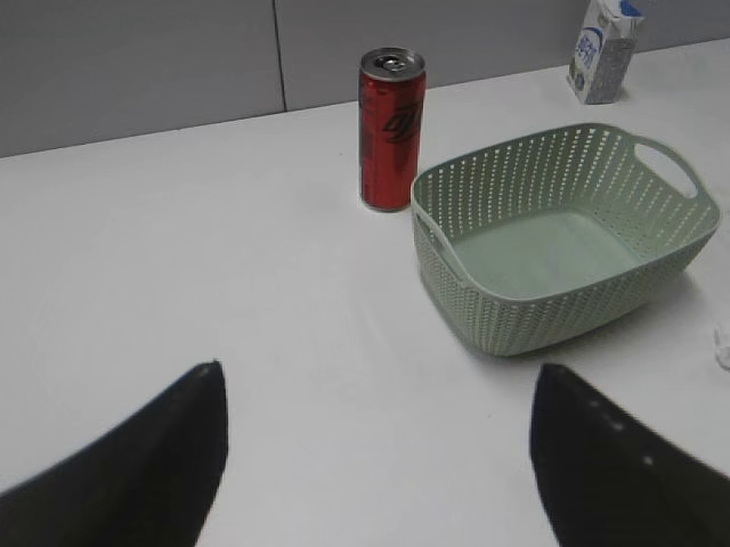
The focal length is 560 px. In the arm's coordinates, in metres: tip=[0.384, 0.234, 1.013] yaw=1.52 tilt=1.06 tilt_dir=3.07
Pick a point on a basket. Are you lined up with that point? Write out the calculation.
Basket: at (565, 244)
Going straight down, the gripper lands: below the image
Error right in the image ≈ 0.188 m
Error up in the image ≈ 0.290 m
Image right, in the arm's axes = (cos(yaw), sin(yaw)) = (cos(1.52), sin(1.52)) = (0.051, 0.999)
Image up, in the arm's axes = (-sin(yaw), cos(yaw)) = (-0.999, 0.051)
Move = error right * image right + error up * image up = 0.188 * (0.051, 0.999) + 0.290 * (-0.999, 0.051) = (-0.280, 0.203) m
Target = tip + move = (0.384, 0.234) + (-0.280, 0.203) = (0.104, 0.437) m
Length of the move = sqrt((-0.280)^2 + 0.203^2) = 0.346 m
Lined up (within 0.02 m)? 0.346 >= 0.02, so no
